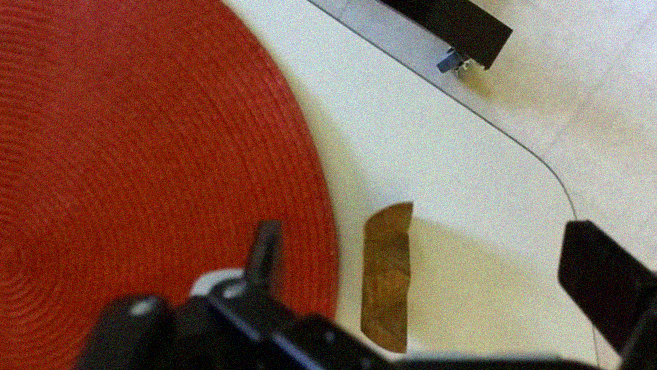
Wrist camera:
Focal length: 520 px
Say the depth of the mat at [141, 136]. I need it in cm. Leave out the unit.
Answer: 27.4
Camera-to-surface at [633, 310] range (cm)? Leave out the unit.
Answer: 12.6
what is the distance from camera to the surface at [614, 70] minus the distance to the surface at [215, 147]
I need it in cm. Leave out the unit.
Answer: 72.9
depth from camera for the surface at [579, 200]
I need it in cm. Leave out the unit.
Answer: 104.4
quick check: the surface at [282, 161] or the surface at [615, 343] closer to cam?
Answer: surface at [615, 343]
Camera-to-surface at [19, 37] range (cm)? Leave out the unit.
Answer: 27.1
